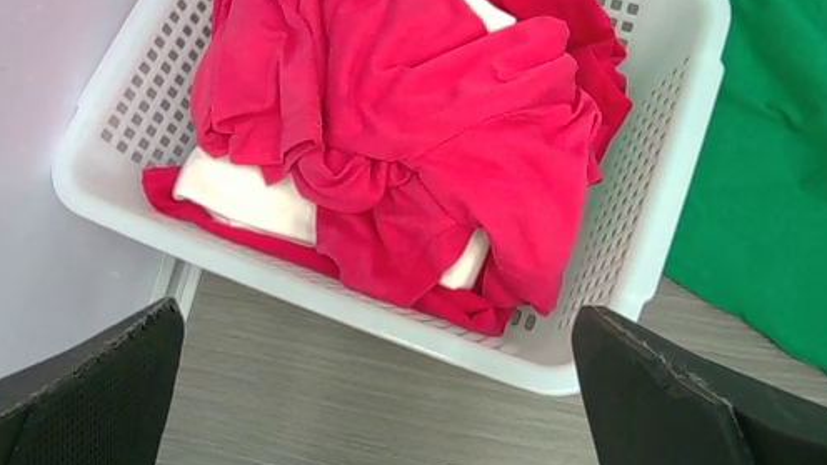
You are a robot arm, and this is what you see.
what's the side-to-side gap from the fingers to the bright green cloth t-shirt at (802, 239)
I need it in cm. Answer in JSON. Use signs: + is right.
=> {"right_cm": 26.2}
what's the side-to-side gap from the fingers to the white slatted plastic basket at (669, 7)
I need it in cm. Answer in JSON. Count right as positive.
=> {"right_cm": 16.6}
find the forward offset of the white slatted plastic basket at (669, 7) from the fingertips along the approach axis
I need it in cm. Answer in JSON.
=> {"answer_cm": 26.8}
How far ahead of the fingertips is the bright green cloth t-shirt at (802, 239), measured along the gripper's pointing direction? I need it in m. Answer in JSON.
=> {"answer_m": 0.178}
